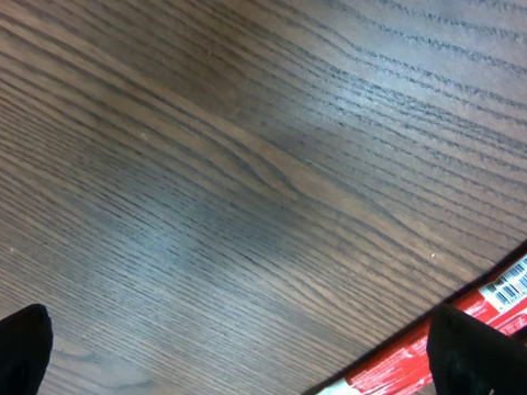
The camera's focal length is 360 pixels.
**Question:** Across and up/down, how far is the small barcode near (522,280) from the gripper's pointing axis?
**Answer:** Right: 13.6 cm, down: 3.5 cm

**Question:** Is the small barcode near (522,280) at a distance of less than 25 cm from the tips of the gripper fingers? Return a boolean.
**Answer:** True

